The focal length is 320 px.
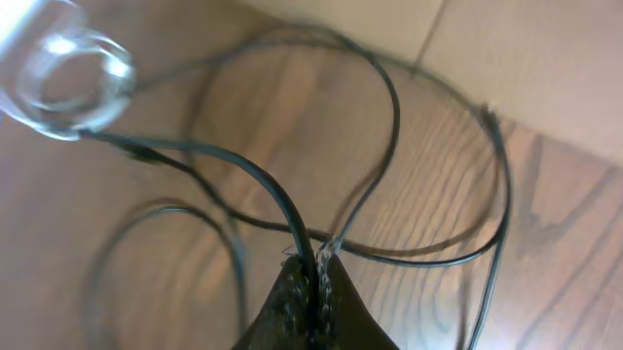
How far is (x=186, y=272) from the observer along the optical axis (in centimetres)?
26.9

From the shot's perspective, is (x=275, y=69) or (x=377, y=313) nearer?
(x=377, y=313)

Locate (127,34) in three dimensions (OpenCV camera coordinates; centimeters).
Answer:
(-19.0, -14.6, 32.8)

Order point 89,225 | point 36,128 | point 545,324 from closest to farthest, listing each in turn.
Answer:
point 545,324
point 89,225
point 36,128

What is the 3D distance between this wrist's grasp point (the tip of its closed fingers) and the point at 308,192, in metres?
0.182

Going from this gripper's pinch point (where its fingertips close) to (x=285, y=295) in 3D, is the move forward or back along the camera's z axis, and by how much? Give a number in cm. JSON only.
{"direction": "back", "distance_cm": 1.9}

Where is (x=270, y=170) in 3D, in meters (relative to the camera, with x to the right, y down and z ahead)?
(-0.034, -0.003, 0.283)

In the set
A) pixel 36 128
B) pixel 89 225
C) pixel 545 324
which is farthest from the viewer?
pixel 36 128

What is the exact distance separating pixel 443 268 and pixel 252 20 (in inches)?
11.49

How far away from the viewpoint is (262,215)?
275mm

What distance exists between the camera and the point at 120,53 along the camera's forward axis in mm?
323

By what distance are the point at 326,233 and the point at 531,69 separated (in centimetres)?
19.8

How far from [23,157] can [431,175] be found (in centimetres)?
38.6

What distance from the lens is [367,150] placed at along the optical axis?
0.916 feet

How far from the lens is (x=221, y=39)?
31.7 centimetres

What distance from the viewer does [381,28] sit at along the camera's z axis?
0.892 feet

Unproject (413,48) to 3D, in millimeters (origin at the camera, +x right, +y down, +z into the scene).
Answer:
(91, -109, 273)

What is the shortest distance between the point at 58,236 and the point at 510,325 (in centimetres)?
39.1

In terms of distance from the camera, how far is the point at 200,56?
31.4cm

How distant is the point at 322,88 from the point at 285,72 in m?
0.040

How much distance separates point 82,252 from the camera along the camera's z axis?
0.281 metres

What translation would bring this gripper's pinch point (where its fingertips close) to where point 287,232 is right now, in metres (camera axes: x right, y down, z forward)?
(-0.018, 0.016, 0.175)

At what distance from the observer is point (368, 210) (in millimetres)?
268

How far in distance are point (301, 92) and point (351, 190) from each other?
0.338 feet

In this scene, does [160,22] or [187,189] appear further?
[160,22]

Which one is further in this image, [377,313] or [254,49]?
[254,49]

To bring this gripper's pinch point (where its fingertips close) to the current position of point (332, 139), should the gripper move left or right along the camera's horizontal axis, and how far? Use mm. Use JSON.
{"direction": "right", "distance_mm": 22}
